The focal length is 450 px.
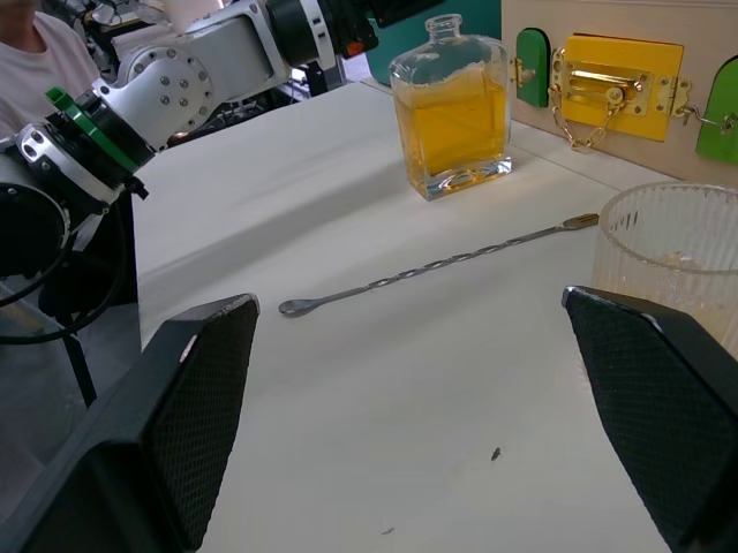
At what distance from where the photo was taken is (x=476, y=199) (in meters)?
0.40

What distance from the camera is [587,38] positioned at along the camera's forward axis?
0.38 meters

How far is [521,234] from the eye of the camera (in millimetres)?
347

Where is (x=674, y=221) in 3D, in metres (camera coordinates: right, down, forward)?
(0.141, -0.022, 0.207)

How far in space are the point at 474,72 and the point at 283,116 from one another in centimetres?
39.4

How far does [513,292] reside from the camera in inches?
11.77

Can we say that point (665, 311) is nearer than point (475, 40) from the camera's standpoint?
Yes

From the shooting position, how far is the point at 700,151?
1.081 ft

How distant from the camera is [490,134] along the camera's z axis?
394 mm

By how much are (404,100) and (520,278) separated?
180 mm

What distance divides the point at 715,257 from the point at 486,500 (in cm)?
14.6

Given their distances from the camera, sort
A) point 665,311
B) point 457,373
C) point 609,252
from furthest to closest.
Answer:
point 457,373
point 609,252
point 665,311

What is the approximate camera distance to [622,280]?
0.19 m

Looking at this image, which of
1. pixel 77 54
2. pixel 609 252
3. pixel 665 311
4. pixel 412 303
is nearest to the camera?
pixel 665 311

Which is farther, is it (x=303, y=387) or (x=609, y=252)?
(x=303, y=387)

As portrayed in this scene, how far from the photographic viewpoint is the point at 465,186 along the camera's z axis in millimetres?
416

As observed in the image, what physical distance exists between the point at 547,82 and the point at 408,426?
37.2cm

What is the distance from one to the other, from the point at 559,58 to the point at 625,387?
0.42m

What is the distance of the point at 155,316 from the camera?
35.1 cm

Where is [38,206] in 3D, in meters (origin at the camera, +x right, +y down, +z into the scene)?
(-0.204, -0.039, 0.277)

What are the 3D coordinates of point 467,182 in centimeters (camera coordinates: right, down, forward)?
(9.1, -8.0, 41.4)

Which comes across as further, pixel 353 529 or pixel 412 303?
pixel 412 303

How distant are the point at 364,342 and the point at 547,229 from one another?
0.17 meters
